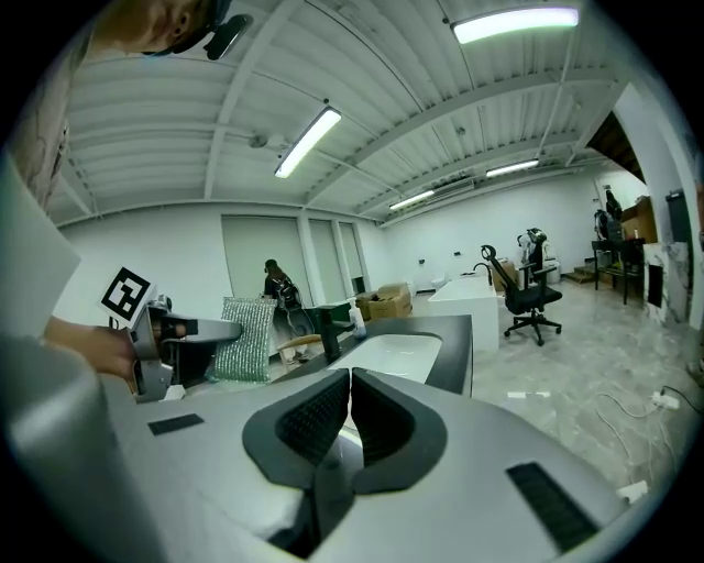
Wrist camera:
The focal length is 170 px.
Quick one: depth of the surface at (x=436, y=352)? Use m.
approx. 0.46 m

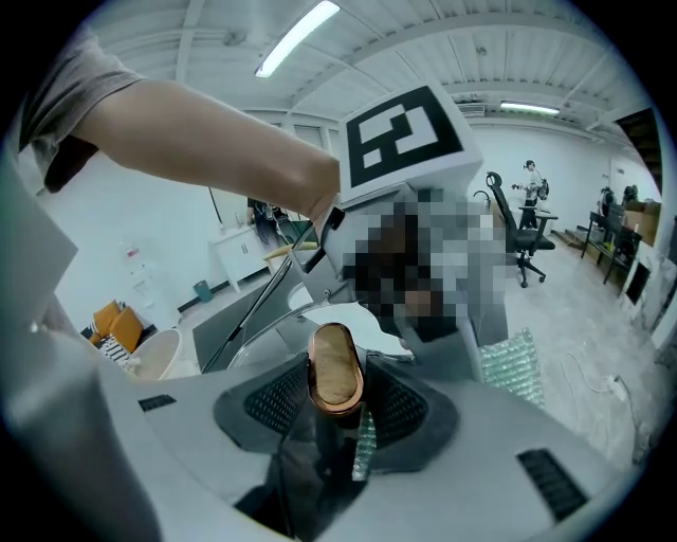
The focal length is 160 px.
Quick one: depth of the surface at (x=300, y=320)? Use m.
approx. 0.25 m

